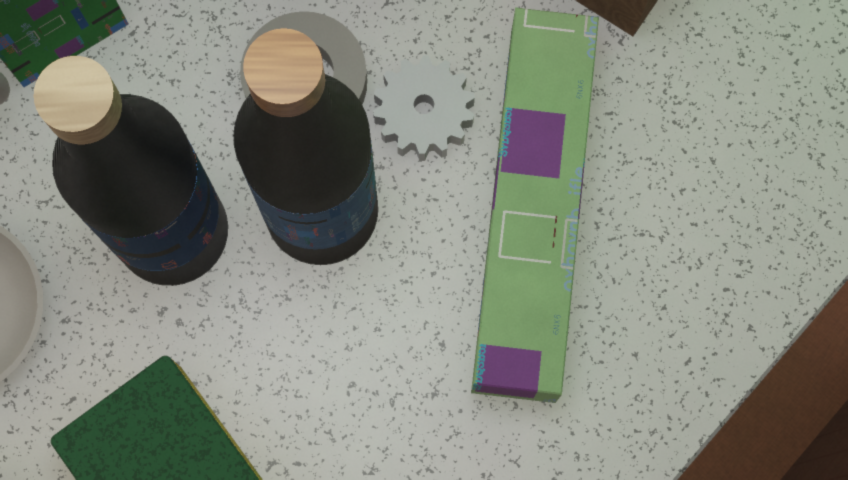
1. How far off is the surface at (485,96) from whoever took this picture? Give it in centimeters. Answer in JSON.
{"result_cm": 81.6}
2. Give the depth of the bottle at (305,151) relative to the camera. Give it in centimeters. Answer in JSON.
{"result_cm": 63.0}
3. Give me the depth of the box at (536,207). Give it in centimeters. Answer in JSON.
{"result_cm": 76.3}
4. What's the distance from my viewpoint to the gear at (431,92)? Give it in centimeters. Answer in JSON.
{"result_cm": 80.1}
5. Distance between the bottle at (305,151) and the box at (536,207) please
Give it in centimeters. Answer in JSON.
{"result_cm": 17.1}
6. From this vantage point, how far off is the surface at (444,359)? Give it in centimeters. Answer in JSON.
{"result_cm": 78.5}
